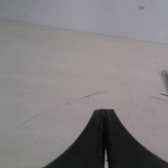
> how far is the faint curved scratch seen at (91, 94) in front of gripper along the direction its pointing
25 centimeters
> Side of the faint curved scratch seen at (91, 94) with respect to the end effector: left or right?
left
